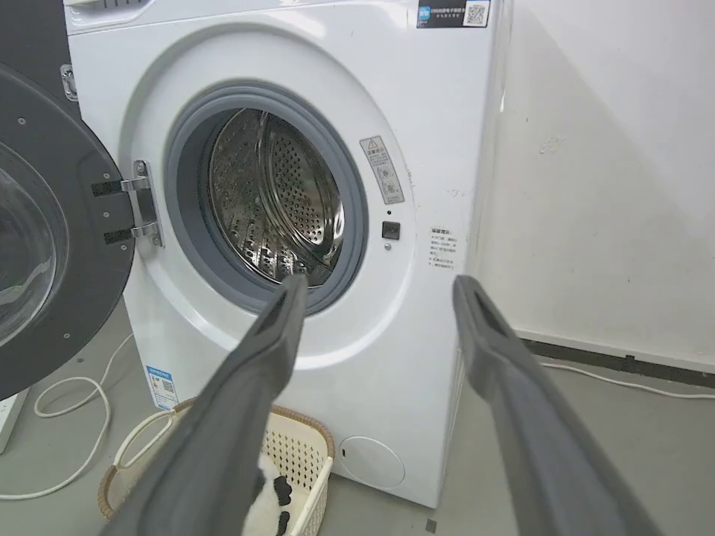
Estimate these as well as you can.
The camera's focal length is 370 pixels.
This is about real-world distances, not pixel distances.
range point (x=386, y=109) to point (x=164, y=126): 0.35 m
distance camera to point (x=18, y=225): 0.47 m
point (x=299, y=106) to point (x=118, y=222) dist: 0.34 m
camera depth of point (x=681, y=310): 0.80 m
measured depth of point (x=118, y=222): 0.56 m
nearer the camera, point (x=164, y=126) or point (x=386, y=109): point (x=386, y=109)
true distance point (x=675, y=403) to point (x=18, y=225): 1.27 m
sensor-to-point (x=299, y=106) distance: 0.44 m
